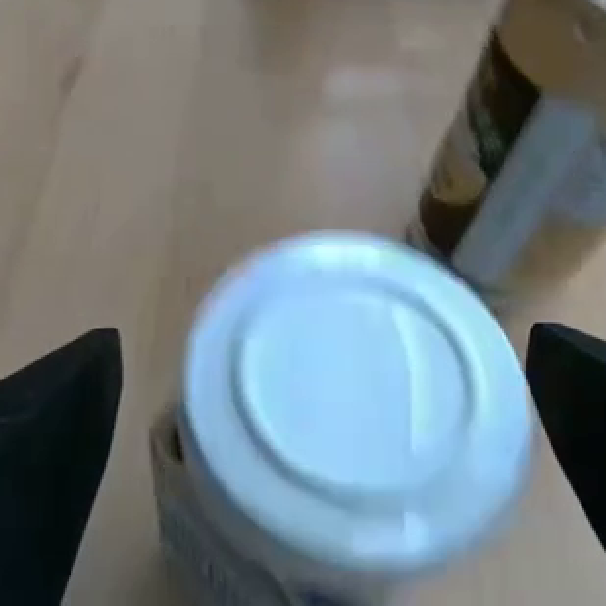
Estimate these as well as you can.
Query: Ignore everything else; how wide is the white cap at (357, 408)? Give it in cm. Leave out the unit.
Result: 4.7
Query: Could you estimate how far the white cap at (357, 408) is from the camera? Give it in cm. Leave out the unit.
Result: 8.0
